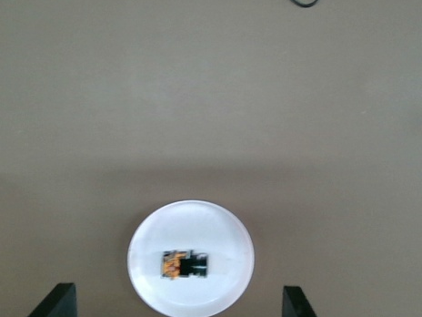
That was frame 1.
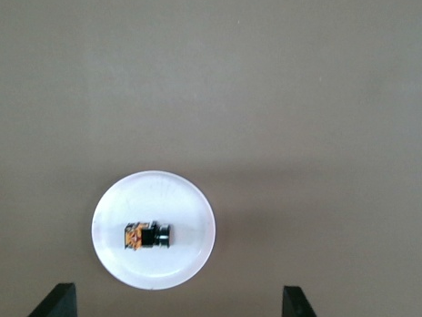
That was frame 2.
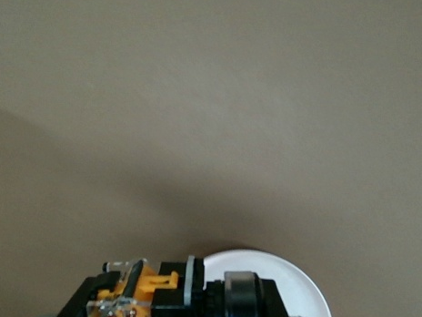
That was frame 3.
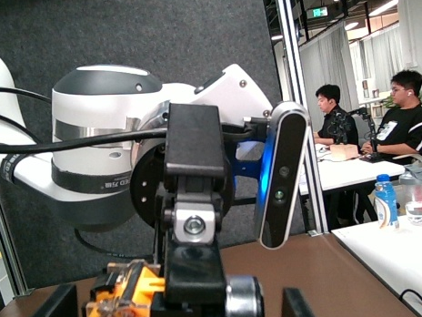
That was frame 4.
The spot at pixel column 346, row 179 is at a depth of 205.7 centimetres.
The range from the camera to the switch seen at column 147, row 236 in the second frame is 51.5 centimetres.
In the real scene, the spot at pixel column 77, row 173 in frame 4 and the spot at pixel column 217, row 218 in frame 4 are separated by 19.5 centimetres, point to point.
